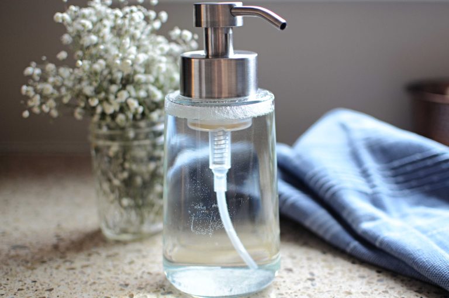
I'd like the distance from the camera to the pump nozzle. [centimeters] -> around 55.1 cm
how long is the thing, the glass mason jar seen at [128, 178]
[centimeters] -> around 9.1 cm
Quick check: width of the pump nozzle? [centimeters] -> around 0.7 cm
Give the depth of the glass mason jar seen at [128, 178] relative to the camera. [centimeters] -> around 67.8 cm
